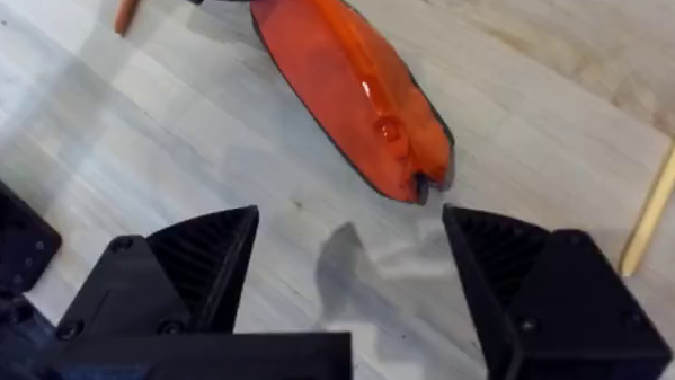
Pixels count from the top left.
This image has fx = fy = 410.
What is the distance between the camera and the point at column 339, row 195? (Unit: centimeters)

36.0 cm.

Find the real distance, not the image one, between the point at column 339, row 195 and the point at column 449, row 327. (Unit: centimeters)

14.0 cm.

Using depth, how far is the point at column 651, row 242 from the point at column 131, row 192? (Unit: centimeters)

44.9 cm.

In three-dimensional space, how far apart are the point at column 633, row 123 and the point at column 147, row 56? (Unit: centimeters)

43.8 cm.

